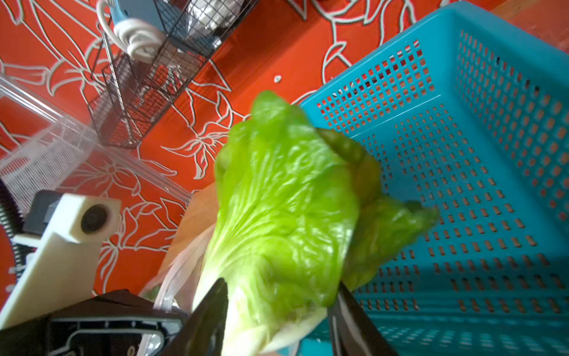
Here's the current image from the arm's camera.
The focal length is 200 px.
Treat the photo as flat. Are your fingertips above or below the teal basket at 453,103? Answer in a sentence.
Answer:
In the photo, the fingertips are below the teal basket at 453,103.
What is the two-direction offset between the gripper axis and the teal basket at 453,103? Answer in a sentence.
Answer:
Aiming the tool tip at the teal basket at 453,103 without moving forward requires 25.4 centimeters to the right and 4.4 centimeters up.
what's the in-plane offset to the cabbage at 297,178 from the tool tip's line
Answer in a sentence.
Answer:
The planar move that aligns the end effector with the cabbage at 297,178 is 0.9 centimeters to the right and 4.2 centimeters up.
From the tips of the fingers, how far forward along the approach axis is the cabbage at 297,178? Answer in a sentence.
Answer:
The forward offset of the cabbage at 297,178 from the gripper's fingertips along the tool axis is 2.5 centimeters.
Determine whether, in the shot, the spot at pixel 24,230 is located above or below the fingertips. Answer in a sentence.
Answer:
The spot at pixel 24,230 appears above the fingertips in the shot.
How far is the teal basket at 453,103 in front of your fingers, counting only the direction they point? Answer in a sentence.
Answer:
For the fingertips to be even with the teal basket at 453,103, the arm must advance 24.2 centimeters.
